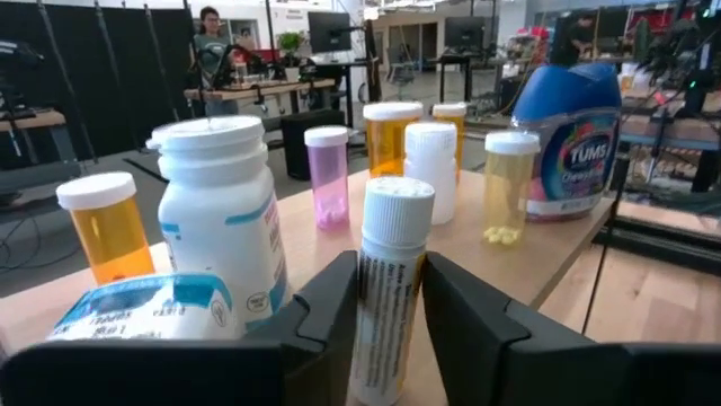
(1) Nearer to camera: the pale yellow vial located at (507,186), or the amber bottle located at (105,223)?
Solution: the amber bottle
(2) Tell me the distance from the viewpoint to the pink vial located at (328,174). Answer in centimetres.
Solution: 22.6 cm
(3) Estimate depth: the slim white vial located at (385,287). Answer in centimetres.
Solution: 9.9 cm
(4) Determine the distance from the amber bottle located at (105,223) to the blue label located at (141,310). Answer in centimetres.
Solution: 6.3 cm
(5) Say whether pixel (474,96) is located less than 200 cm from the camera that shot this. Answer yes or no.
Solution: no
(6) Looking at this photo, is the taller white bottle located at (220,220) farther from the camera than the squat blue bottle located at (569,140)? Answer yes or no.
Solution: no
(7) Check: pixel (83,106) nearer than 690 cm to camera? Answer yes or no.
Solution: yes
